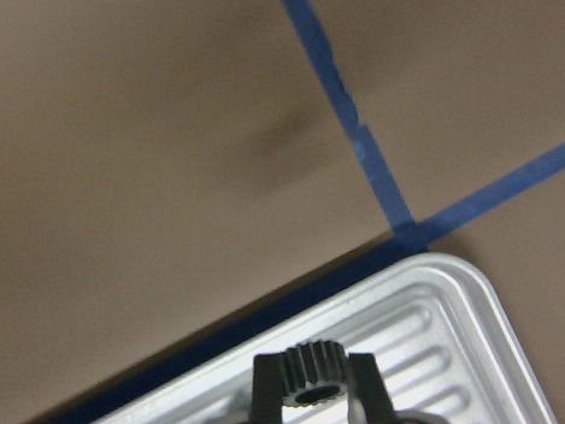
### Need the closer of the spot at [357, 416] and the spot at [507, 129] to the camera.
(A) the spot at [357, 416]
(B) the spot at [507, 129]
A

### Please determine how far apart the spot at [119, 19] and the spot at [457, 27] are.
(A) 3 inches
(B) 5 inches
B

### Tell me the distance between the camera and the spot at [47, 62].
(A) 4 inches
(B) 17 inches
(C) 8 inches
C

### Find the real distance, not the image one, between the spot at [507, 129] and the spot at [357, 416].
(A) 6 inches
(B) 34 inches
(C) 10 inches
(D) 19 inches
A

